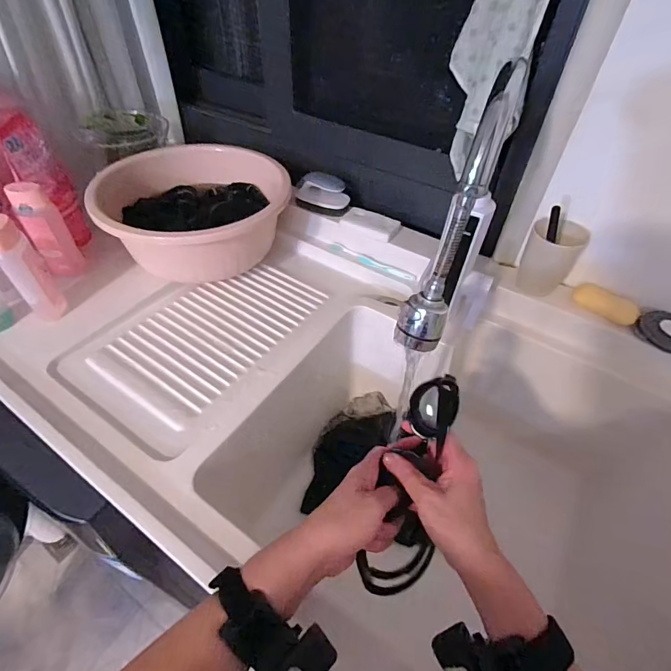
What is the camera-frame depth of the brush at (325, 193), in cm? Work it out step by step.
Edge pixels: (294, 197), (350, 197)
True size across the line of sight ≈ 10.9 cm
Size in the image = 350 − 294 = 56 px
Focal length ≈ 400 px
Distance = focal length × true size ÷ size in the image = 400 × 10.9 ÷ 56 = 77.9 cm
